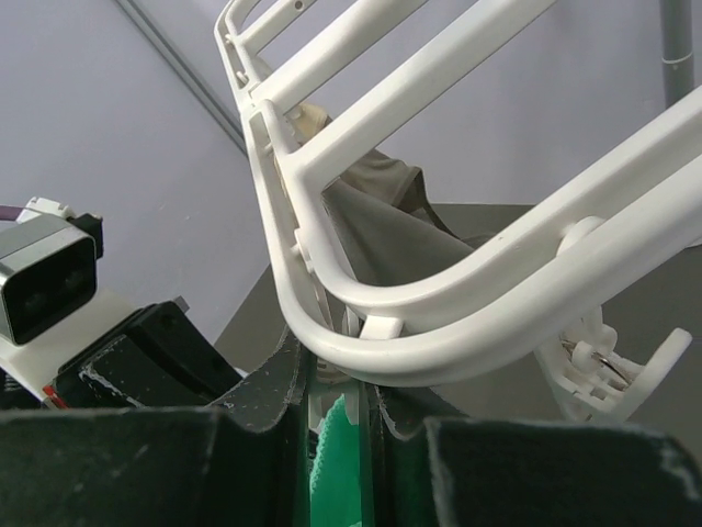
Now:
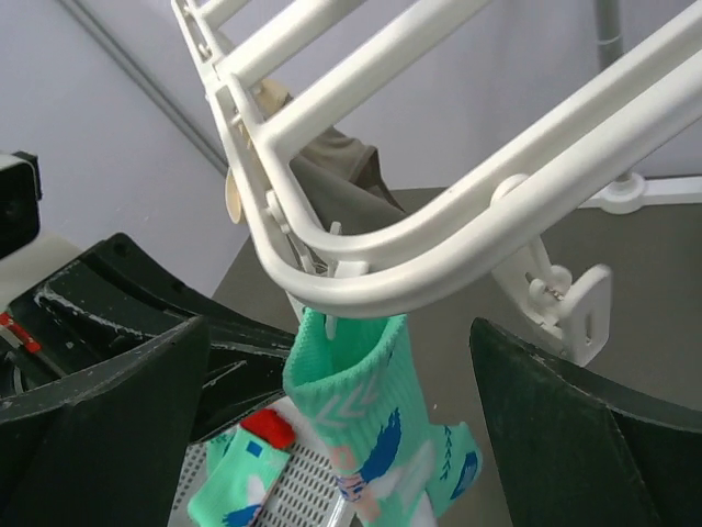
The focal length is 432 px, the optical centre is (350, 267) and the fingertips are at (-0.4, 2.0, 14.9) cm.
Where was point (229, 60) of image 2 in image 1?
[265, 87]
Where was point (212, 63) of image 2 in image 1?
[248, 89]
